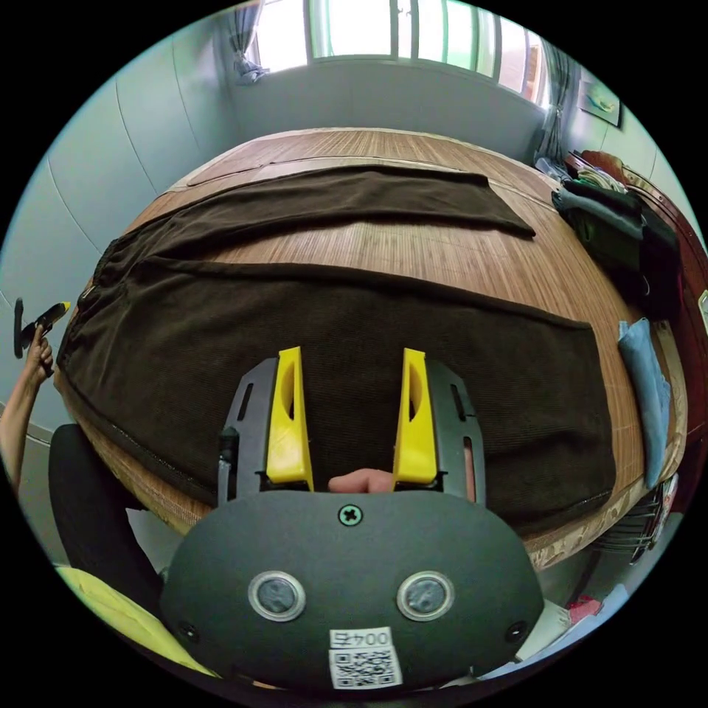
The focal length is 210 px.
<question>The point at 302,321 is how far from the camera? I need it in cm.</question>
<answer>21.5 cm.</answer>
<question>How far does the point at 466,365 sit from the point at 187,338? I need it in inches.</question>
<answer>12.9 in.</answer>
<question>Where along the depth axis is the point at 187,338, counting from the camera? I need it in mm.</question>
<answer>209 mm.</answer>
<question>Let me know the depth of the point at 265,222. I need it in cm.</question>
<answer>29.8 cm.</answer>
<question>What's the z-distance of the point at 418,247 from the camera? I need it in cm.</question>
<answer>27.9 cm.</answer>
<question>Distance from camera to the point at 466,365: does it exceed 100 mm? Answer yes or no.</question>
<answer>Yes.</answer>
